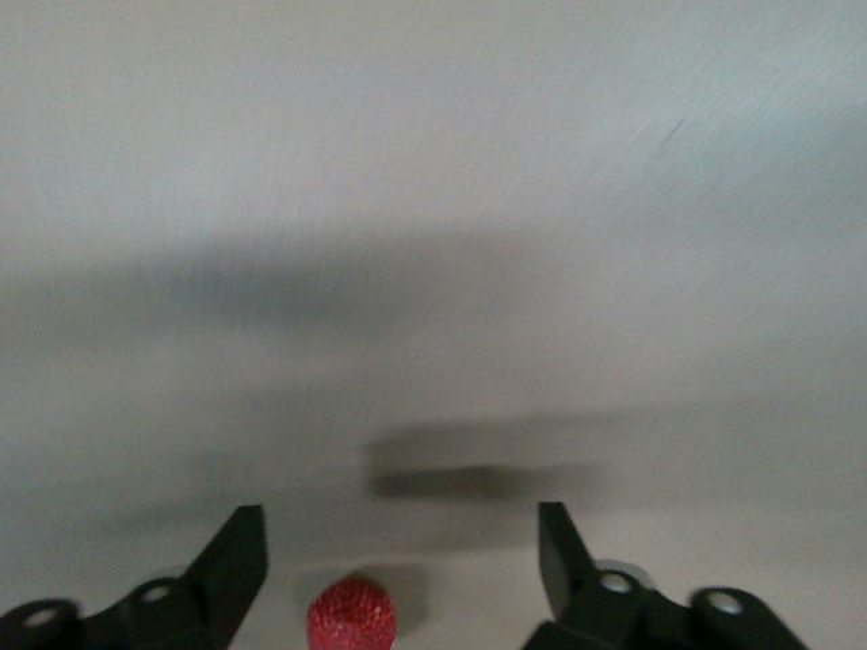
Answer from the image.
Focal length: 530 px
Measured from the fingertips in the gripper frame, the small red strawberry at (x=350, y=616) lies 0.021 metres to the left, 0.049 metres down and 0.021 metres forward.
